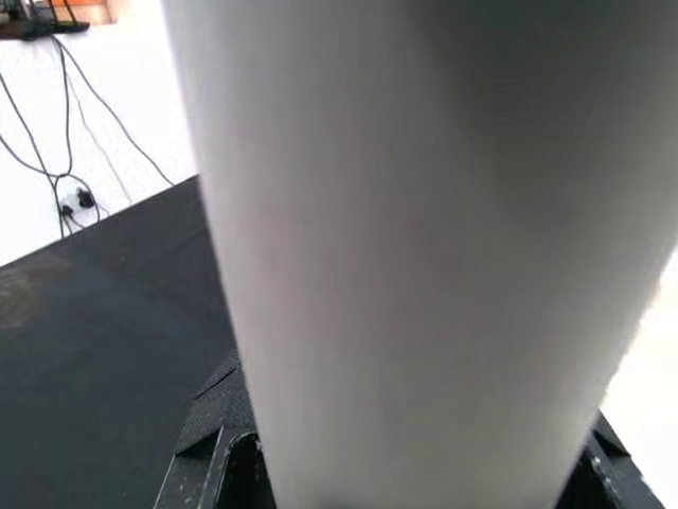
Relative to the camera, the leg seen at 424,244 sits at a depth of 4 cm.
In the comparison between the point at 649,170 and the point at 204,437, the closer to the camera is the point at 649,170.
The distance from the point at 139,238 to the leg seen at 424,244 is 56 cm.
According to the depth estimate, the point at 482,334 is 5 cm from the camera.
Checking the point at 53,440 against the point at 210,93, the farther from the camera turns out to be the point at 53,440.
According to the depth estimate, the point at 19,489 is 27 cm from the camera.
